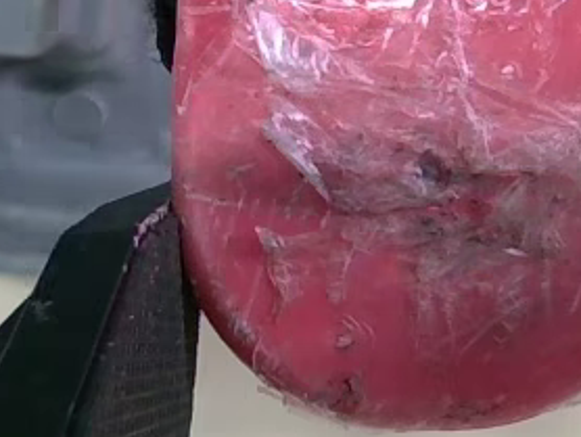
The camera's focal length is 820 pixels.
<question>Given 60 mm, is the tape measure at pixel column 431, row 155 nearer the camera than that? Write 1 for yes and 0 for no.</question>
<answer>0</answer>
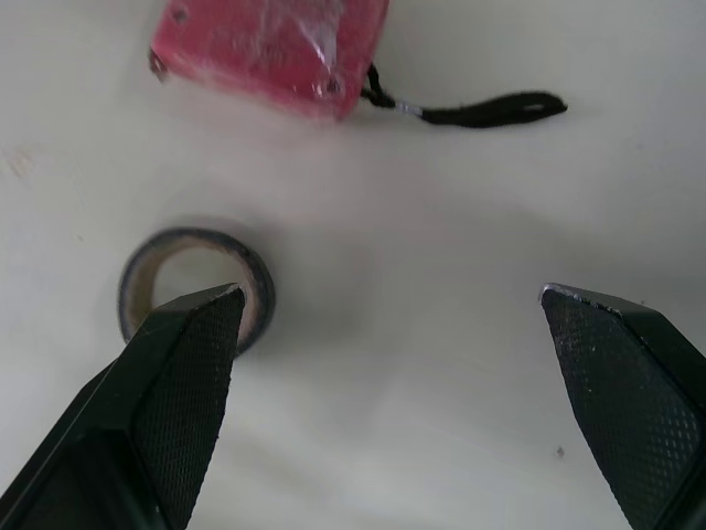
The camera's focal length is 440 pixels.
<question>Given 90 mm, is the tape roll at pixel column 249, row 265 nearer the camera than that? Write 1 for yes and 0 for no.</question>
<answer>0</answer>
